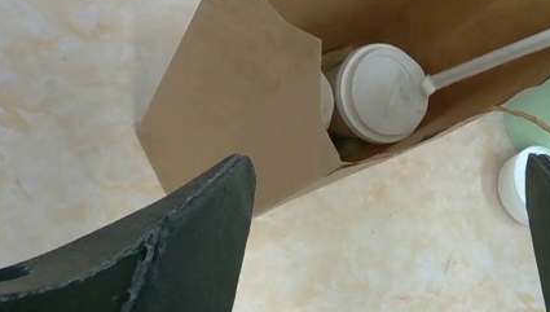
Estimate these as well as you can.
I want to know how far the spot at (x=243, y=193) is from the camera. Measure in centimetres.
14.6 centimetres or so.
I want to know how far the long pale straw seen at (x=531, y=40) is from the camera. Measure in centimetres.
35.4 centimetres or so.
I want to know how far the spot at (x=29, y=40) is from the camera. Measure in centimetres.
53.4 centimetres or so.
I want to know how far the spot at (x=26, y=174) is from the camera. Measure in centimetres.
50.6 centimetres or so.
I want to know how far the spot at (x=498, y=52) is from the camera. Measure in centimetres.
37.1 centimetres or so.
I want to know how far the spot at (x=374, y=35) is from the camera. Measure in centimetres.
49.3 centimetres or so.
